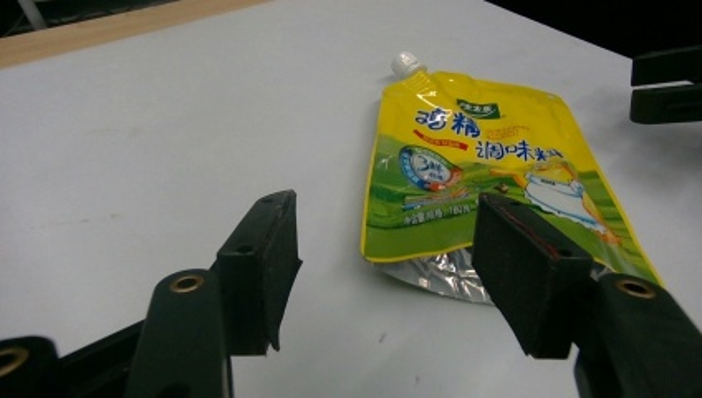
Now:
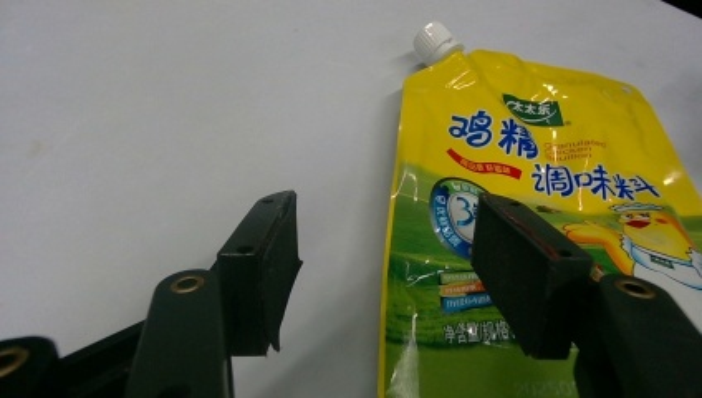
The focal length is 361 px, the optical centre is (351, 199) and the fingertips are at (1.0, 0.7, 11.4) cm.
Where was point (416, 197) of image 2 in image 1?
[388, 154]
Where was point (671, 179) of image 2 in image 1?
[576, 150]
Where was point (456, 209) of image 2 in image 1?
[417, 162]
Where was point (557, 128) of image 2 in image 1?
[495, 120]
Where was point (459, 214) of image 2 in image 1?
[419, 164]
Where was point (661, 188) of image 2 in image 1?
[568, 155]
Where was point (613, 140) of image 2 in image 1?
[536, 126]
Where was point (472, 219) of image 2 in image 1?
[429, 168]
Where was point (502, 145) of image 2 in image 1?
[454, 128]
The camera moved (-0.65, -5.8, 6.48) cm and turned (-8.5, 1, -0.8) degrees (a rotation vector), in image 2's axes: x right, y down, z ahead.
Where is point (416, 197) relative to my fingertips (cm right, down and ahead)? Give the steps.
Same point in image 1: (388, 154)
Lens distortion: small
Corrected for the turn = (388, 154) rotated by (8.5, -1, 0.8) degrees = (384, 99)
Parallax in y = 99 - 197 = -98 px
Pixels from centre = 99 - 199 = -100 px
Depth = (focal length * move down - pixels from centre * move ahead) / parallax = (361 * (-5.8) - (-100) * 6.48) / (-98) = (-2093.8 - (-648)) / (-98) = -1445.8 / (-98) = 14.8 cm
Right of the camera = (x - centre x) * depth / focal length = (416 - 351) * 14.8 / 361 = 2.7 cm
Down from the camera = (y - centre y) * depth / focal length = (197 - 199) * 14.8 / 361 = -0.1 cm
Offset = (right, down, depth) - fingertips = (2.7, -0.1, 14.8) - (1.0, 0.7, 11.4) = (1.7, -0.8, 3.4) cm
Would closing now pinch that exact spot? no
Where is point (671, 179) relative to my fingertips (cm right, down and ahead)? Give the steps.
Same point in image 1: (576, 150)
Lens distortion: small
Corrected for the turn = (576, 150) rotated by (8.5, -1, 0.8) degrees = (575, 98)
Parallax in x = 575 - 671 = -96 px
Pixels from centre = 575 - 351 = 224 px
Depth = (focal length * move right - pixels from centre * move ahead) / parallax = (361 * (-0.65) - 224 * 6.48) / (-96) = (-234.65 - 1451.52) / (-96) = -1686.17 / (-96) = 17.6 cm
Right of the camera: about 15.8 cm
Down from the camera: about -1.0 cm
Offset = (right, down, depth) - fingertips = (15.8, -1.0, 17.6) - (1.0, 0.7, 11.4) = (14.8, -1.7, 6.2) cm
Would closing now pinch that exact spot? no
